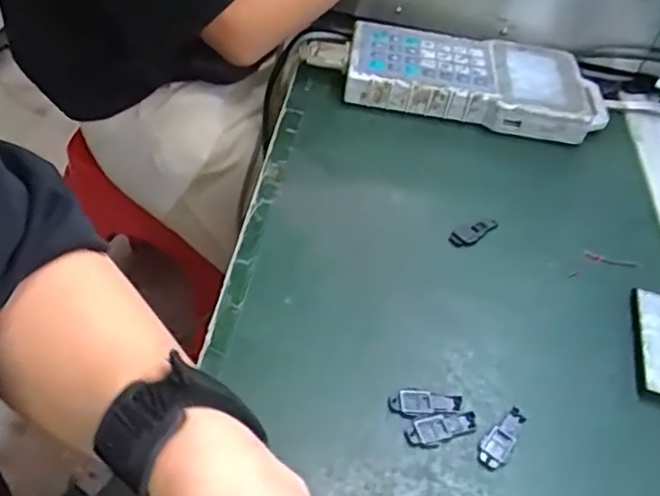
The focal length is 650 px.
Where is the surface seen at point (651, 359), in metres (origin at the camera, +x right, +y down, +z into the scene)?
(0.192, 0.066, 0.389)

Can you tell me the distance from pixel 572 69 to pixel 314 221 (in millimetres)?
294

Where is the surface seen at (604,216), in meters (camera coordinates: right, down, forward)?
(0.199, -0.023, 0.473)

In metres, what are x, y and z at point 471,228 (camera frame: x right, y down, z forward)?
(0.098, -0.014, 0.453)

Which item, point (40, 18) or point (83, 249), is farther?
point (40, 18)

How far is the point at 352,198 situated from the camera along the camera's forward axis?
0.474m

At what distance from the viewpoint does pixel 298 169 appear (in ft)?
1.591

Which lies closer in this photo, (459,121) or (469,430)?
(469,430)

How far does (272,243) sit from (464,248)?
0.427 feet

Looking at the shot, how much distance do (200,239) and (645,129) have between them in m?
0.488

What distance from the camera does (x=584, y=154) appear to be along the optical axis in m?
0.539

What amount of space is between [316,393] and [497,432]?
100 mm

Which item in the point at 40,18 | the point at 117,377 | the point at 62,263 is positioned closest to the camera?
the point at 117,377

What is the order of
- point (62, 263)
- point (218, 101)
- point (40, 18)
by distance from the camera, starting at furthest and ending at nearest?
point (218, 101) → point (40, 18) → point (62, 263)

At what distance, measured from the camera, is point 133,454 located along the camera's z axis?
23.2 centimetres

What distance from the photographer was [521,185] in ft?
1.646

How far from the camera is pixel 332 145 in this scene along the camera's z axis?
1.672 feet

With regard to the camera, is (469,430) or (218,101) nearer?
(469,430)

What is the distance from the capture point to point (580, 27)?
58.6 cm

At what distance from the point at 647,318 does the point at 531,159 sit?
0.550 feet

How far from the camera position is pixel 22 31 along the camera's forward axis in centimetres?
69.1

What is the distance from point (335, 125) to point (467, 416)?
26.5 centimetres

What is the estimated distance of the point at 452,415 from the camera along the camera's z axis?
35.6cm
